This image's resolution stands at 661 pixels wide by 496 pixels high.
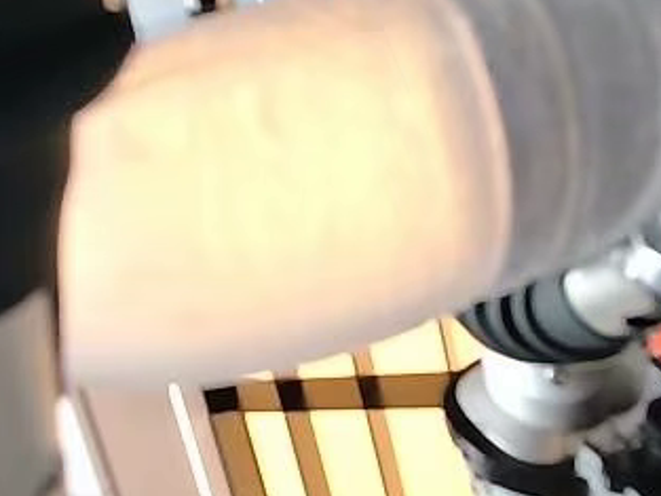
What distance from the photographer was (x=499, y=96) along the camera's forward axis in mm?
105

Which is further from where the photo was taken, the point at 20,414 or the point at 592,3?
the point at 592,3

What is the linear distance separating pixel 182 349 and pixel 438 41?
0.205ft

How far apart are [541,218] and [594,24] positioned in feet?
0.100

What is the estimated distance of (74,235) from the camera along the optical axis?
0.311ft

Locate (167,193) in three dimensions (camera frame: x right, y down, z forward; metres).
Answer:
(-0.024, -0.008, 0.098)

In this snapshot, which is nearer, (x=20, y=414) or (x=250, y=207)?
(x=20, y=414)

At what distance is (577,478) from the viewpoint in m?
0.228

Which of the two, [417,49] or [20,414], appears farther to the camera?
[417,49]

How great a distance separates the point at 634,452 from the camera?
0.216 metres

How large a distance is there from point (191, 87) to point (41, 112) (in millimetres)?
44

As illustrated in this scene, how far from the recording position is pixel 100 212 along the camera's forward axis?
0.096 metres

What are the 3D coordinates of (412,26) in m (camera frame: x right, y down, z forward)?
(0.012, -0.034, 0.105)

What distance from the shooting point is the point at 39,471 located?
79 millimetres

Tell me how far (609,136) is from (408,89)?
0.108 feet

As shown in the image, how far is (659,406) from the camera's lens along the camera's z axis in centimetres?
22.4

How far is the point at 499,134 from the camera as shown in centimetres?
10.6

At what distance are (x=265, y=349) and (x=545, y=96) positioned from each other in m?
0.059

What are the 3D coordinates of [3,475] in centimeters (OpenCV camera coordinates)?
(-3.8, 2.7, 7.4)

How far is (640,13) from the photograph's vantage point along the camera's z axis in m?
0.112
